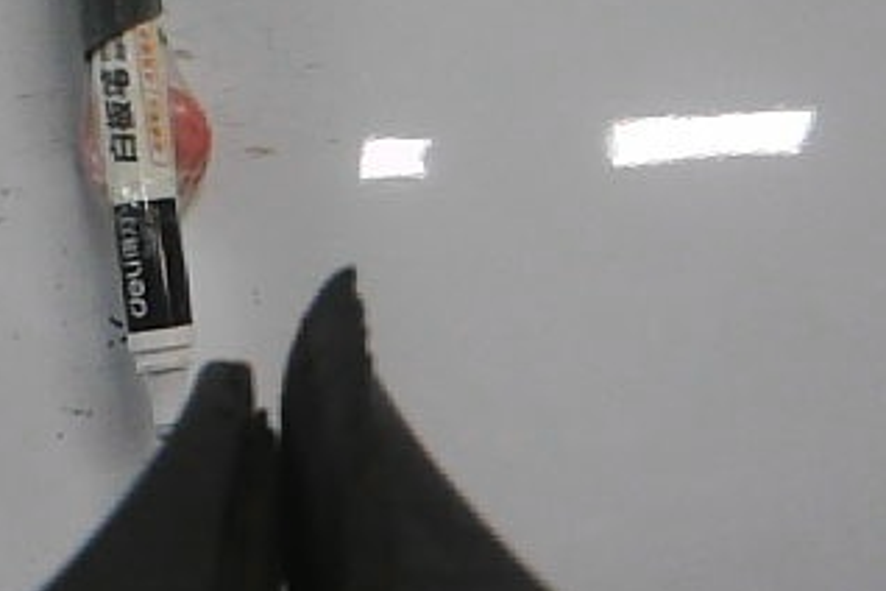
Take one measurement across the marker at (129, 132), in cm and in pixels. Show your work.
True size ≈ 1.8 cm
Edges: (94, 137), (172, 128)
Size in the image = sqrt((172 - 94)^2 + (137 - 128)^2) = 79 px
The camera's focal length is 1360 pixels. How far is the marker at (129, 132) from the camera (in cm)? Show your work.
Distance from the camera = focal length * true size / size in the image = 1360 * 1.8 / 79 = 31.0 cm
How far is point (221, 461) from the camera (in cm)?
10.1
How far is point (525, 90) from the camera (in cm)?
33.1
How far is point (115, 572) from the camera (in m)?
0.08
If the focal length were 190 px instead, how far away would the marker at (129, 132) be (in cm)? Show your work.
Distance from the camera = focal length * true size / size in the image = 190 * 1.8 / 79 = 4.3 cm
